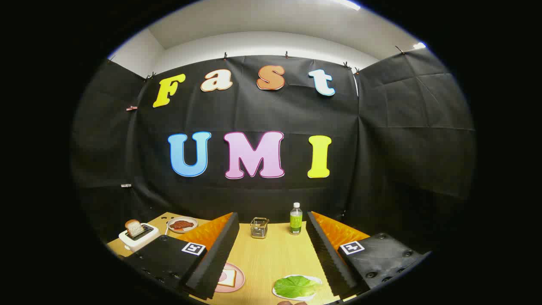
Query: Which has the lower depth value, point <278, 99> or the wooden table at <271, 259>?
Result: wooden table at <271, 259>
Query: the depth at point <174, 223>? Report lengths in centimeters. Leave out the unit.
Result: 59.7
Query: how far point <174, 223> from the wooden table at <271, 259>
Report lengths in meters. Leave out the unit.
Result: 0.621
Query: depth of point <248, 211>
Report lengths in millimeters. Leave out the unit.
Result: 809
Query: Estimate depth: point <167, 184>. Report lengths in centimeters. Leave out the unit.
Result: 78.4
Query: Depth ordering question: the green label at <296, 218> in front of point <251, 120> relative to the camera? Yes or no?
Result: Yes
